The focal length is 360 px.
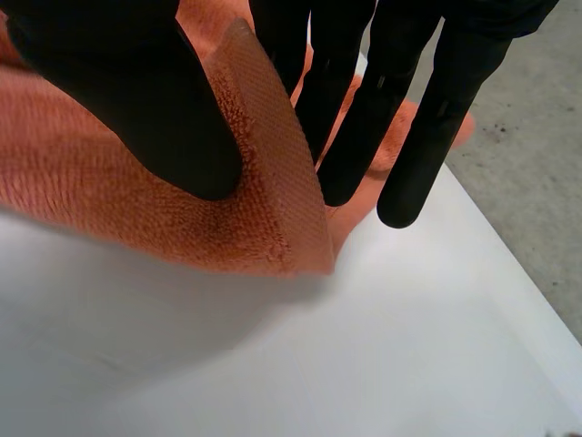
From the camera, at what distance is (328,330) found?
0.165 m

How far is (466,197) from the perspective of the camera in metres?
0.462

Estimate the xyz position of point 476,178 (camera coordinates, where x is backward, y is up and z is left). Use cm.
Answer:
(-47.3, 4.9, -25.0)

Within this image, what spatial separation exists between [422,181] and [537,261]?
0.422 meters

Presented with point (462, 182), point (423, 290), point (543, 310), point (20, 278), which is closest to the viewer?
point (20, 278)

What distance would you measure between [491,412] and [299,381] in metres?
0.145

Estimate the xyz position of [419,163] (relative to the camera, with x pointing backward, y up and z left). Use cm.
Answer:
(-11.8, 1.7, -4.4)

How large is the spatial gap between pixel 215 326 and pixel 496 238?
16.82 inches

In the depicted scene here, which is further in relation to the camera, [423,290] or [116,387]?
[423,290]

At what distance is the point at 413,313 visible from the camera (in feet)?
0.718

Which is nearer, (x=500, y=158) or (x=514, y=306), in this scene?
(x=514, y=306)

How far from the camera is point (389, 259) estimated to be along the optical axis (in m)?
0.240

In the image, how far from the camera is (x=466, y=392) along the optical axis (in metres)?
0.206

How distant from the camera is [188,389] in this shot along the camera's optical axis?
11.2 centimetres

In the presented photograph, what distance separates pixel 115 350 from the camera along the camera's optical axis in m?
0.105

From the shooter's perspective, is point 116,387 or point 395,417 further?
point 395,417

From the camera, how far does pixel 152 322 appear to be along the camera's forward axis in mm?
116

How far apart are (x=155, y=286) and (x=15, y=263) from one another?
0.133ft

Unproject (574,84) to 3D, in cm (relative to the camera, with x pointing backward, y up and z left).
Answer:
(-39.5, 14.6, -31.9)

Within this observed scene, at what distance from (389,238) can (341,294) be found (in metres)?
0.088

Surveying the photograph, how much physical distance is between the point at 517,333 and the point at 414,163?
0.275m

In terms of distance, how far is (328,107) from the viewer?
13.4cm

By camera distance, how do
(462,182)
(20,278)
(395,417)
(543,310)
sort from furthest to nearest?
(462,182) > (543,310) > (395,417) > (20,278)
